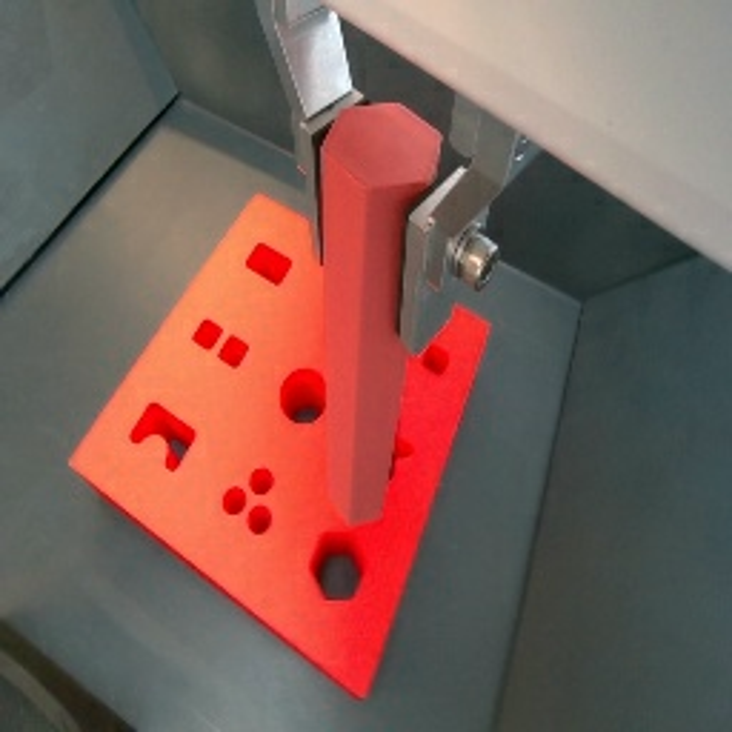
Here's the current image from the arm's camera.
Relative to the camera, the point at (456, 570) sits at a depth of 13.3 in.
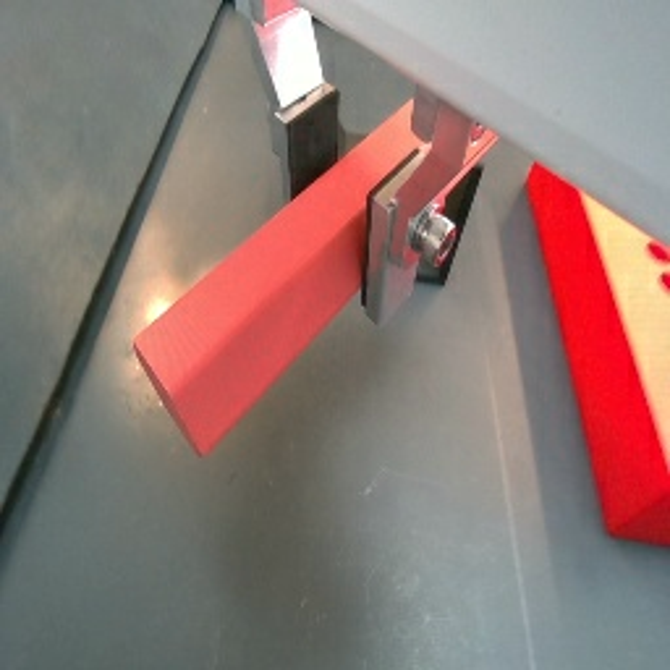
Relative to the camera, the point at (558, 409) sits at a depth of 9.7 in.
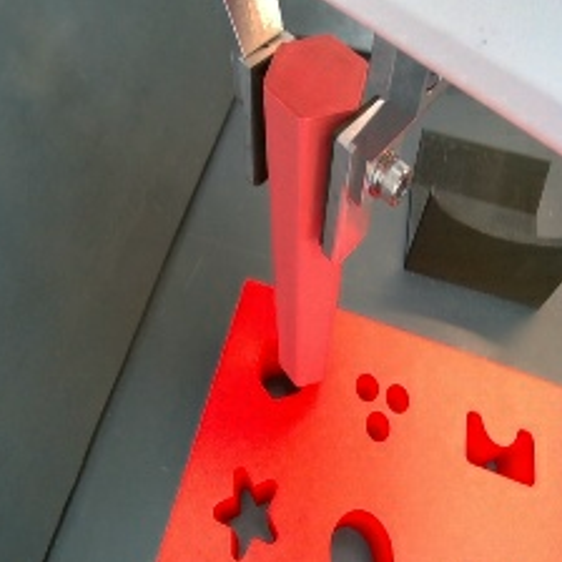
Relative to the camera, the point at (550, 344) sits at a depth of 12.9 in.
